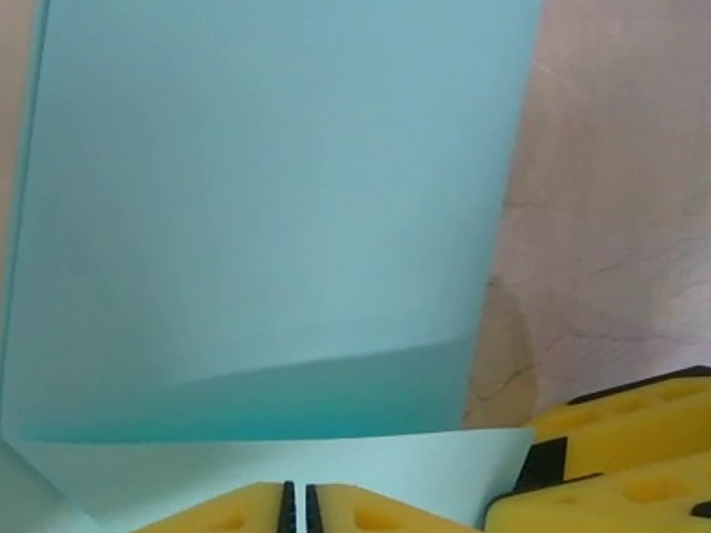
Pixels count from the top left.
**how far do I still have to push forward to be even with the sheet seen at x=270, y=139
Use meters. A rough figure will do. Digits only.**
0.04

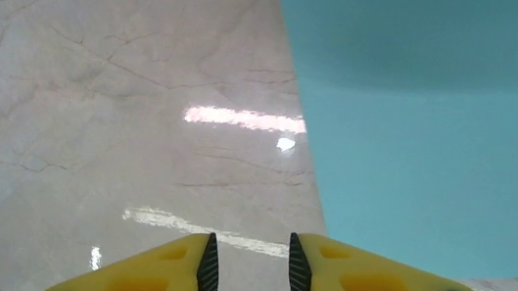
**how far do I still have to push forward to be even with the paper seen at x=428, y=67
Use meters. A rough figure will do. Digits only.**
0.05

